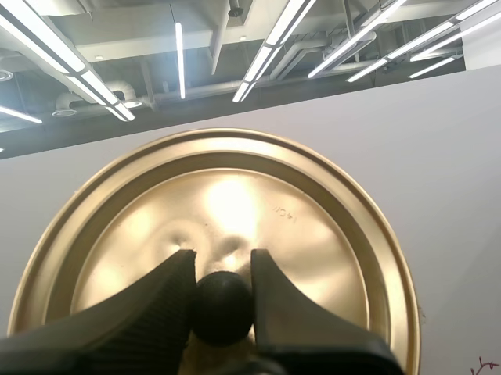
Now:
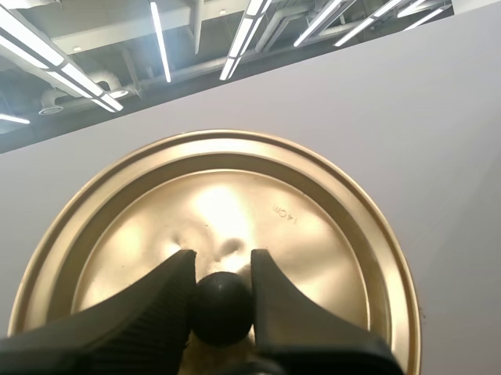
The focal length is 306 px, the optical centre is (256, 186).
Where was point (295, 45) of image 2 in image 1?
[309, 77]
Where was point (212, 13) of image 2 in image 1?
[233, 38]
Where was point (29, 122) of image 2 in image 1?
[41, 122]
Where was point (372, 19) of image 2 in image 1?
[385, 61]
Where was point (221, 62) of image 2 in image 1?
[236, 85]
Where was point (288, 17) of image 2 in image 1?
[305, 50]
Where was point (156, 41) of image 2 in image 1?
[175, 58]
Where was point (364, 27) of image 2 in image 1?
[377, 67]
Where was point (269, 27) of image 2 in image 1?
[286, 57]
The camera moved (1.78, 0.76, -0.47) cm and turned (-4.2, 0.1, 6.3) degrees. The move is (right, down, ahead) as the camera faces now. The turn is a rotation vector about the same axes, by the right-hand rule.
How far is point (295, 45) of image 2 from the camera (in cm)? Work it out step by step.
Match in image 1: (309, 77)
Lens distortion: small
Without the rotation = (309, 77) rotated by (4.2, -0.1, -6.3) degrees = (296, 46)
Shift in x = 296 − 295 = 1 px, too small to triangulate
Depth ≈ 416.3 cm
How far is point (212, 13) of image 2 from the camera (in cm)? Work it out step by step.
Match in image 1: (233, 38)
Lens distortion: small
Without the rotation = (233, 38) rotated by (4.2, -0.1, -6.3) degrees = (214, 13)
Shift in x = 214 − 212 = 2 px, too small to triangulate
Depth ≈ 323.7 cm
